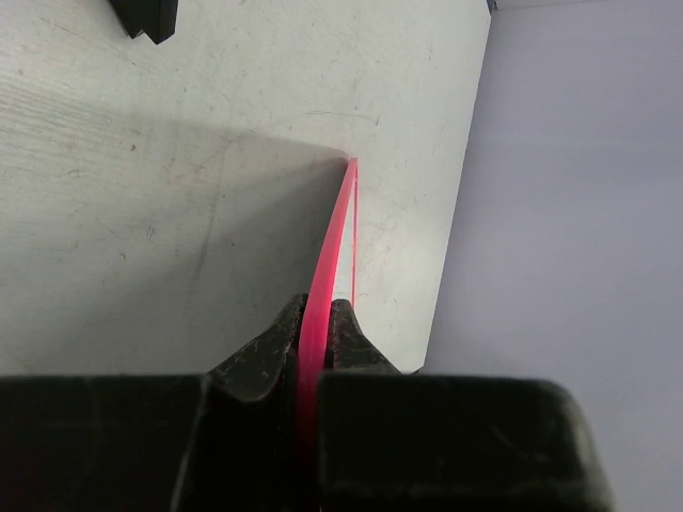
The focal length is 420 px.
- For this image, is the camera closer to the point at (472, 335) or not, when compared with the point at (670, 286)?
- No
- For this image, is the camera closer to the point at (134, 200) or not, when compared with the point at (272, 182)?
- Yes
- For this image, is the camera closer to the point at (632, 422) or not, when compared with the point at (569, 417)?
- No
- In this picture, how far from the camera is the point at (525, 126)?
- The distance between the lens and the point at (525, 126) is 774 mm.
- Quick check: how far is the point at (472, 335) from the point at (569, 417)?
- The point at (472, 335) and the point at (569, 417) are 834 mm apart.
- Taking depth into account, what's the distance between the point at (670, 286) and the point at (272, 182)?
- The point at (670, 286) and the point at (272, 182) sit about 705 mm from each other.
